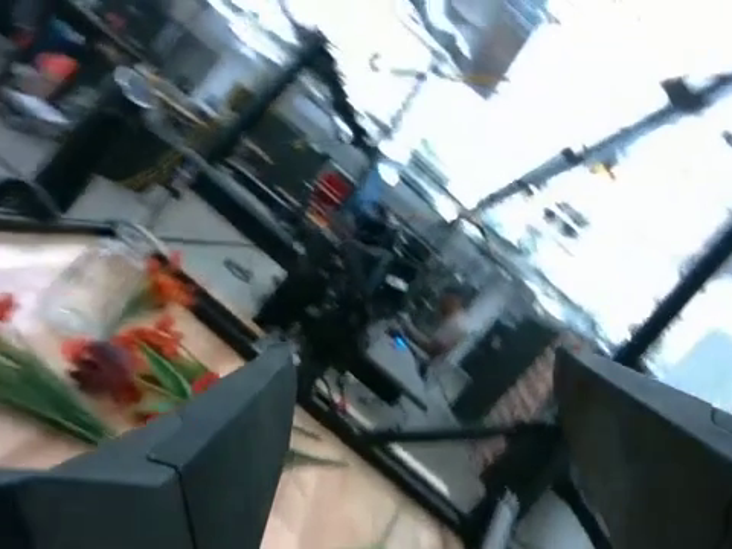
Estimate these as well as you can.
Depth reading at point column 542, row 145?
Around 3.6 m.
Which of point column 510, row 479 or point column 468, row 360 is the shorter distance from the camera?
Pretty sure it's point column 510, row 479.
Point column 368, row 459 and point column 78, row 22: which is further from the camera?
point column 78, row 22
